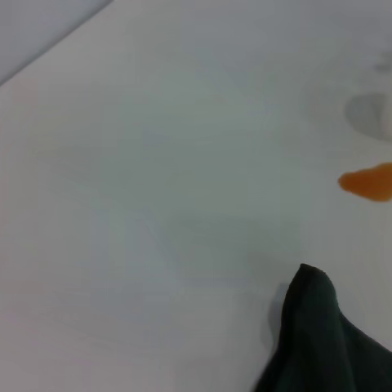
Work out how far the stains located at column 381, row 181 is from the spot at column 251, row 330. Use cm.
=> It's about 17.8 cm.
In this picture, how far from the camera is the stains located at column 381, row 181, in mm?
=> It's roughly 405 mm from the lens.
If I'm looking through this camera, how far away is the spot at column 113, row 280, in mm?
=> 329 mm or so.
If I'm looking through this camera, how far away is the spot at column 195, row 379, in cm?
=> The spot at column 195, row 379 sits about 28.6 cm away.
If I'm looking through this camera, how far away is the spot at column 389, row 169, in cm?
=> 41.4 cm from the camera.
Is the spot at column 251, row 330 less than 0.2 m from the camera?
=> no
